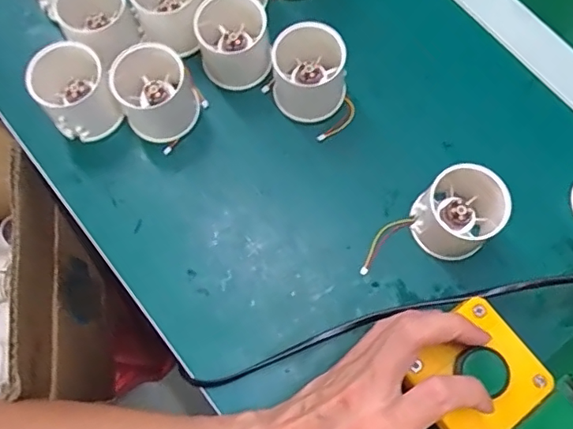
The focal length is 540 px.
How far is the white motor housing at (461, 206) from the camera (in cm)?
37.0
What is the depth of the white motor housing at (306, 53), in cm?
41.1
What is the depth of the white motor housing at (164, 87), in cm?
40.2
